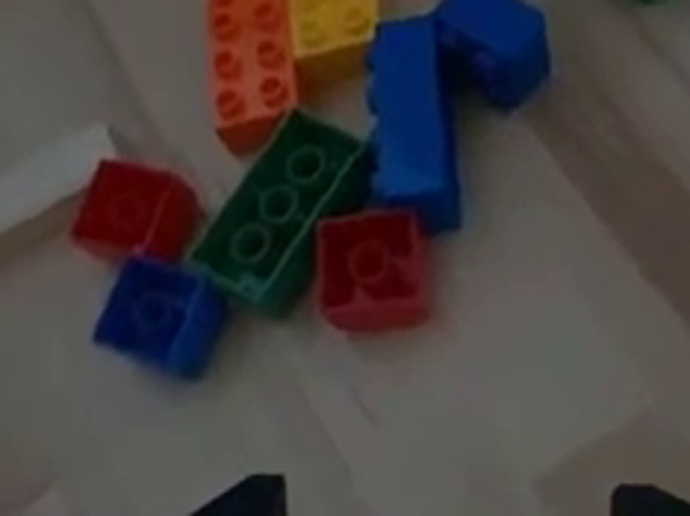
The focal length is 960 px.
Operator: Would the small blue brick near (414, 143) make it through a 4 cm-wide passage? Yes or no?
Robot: yes
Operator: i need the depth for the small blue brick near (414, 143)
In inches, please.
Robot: The camera is 11.7 in from the small blue brick near (414, 143).
